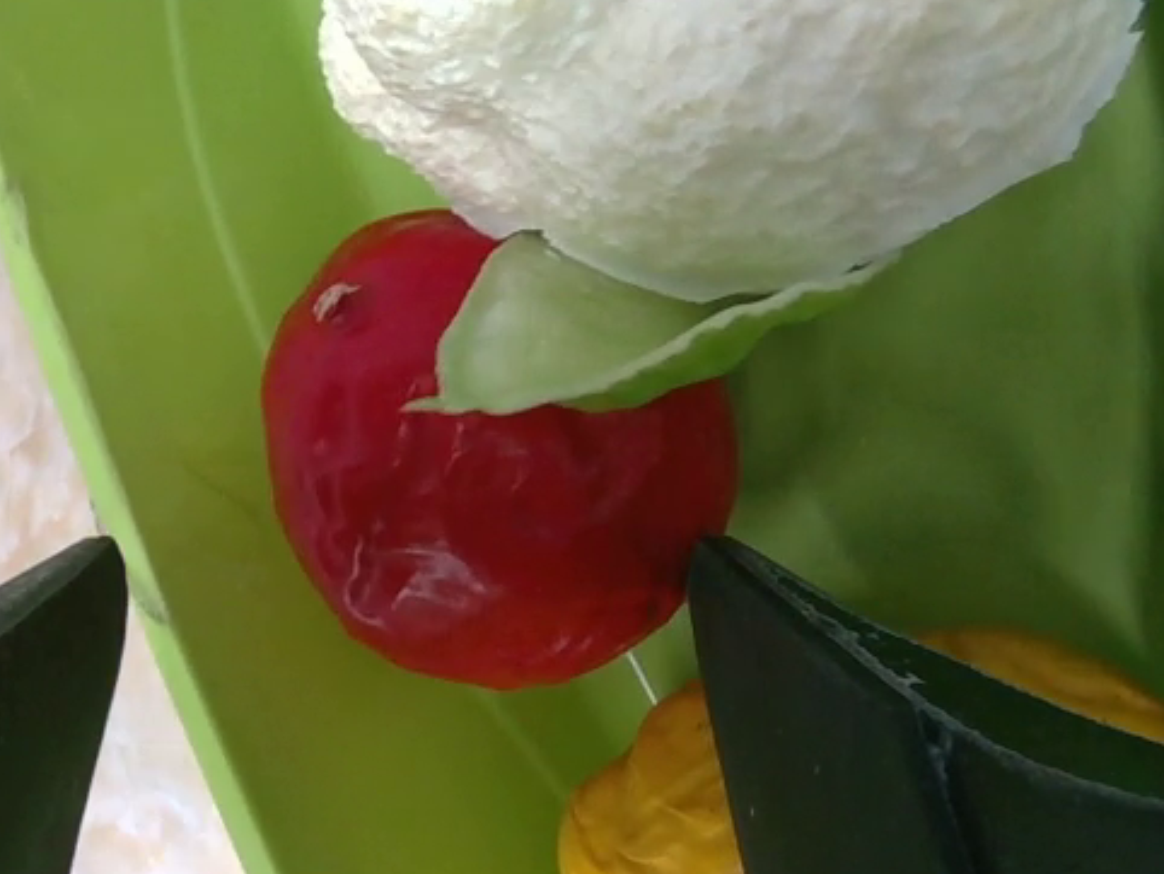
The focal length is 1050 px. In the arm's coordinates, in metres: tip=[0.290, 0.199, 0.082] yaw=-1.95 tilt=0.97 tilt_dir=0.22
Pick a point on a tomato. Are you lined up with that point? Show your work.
Tomato: pixel (496, 534)
Going straight down, the gripper lands at: (407, 558)
Gap right in the image ≈ 0.018 m
Gap up in the image ≈ 0.007 m
Image right, in the arm's axes = (cos(yaw), sin(yaw)) = (cos(-1.95), sin(-1.95)) = (-0.370, -0.929)
Image up, in the arm's axes = (-sin(yaw), cos(yaw)) = (0.929, -0.370)
Move = gap right × image right + gap up × image up = 0.018 × (-0.370, -0.929) + 0.007 × (0.929, -0.370) = (0.000, -0.019) m
Target = tip + move = (0.290, 0.199) + (0.000, -0.019) = (0.290, 0.180) m
Distance to move = √(0.000² + (-0.019)²) = 0.019 m
Lined up (within 0.02 m)? 0.019 < 0.02, so yes
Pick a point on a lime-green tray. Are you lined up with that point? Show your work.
Lime-green tray: pixel (979, 443)
Going straight down, the gripper lands at: (407, 558)
Gap right in the image ≈ 0.060 m
Gap up in the image ≈ 0.015 m
Image right, in the arm's axes = (cos(yaw), sin(yaw)) = (cos(-1.95), sin(-1.95)) = (-0.370, -0.929)
Image up, in the arm's axes = (-sin(yaw), cos(yaw)) = (0.929, -0.370)
Move = gap right × image right + gap up × image up = 0.060 × (-0.370, -0.929) + 0.015 × (0.929, -0.370) = (-0.008, -0.061) m
Target = tip + move = (0.290, 0.199) + (-0.008, -0.061) = (0.282, 0.138) m
Distance to move = √((-0.008)² + (-0.061)²) = 0.062 m
Lined up (within 0.02 m)? 0.062 ≥ 0.02, so no
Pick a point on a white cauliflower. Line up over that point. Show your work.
White cauliflower: pixel (716, 47)
Going straight down, the gripper lands at: (407, 558)
Gap right in the image ≈ 0.052 m
Gap up in the image ≈ 0.061 m
Image right, in the arm's axes = (cos(yaw), sin(yaw)) = (cos(-1.95), sin(-1.95)) = (-0.370, -0.929)
Image up, in the arm's axes = (-sin(yaw), cos(yaw)) = (0.929, -0.370)
Move = gap right × image right + gap up × image up = 0.052 × (-0.370, -0.929) + 0.061 × (0.929, -0.370) = (0.037, -0.071) m
Target = tip + move = (0.290, 0.199) + (0.037, -0.071) = (0.327, 0.128) m
Distance to move = √(0.037² + (-0.071)²) = 0.080 m
Lined up to begin with (within 0.02 m)? 0.080 ≥ 0.02, so no
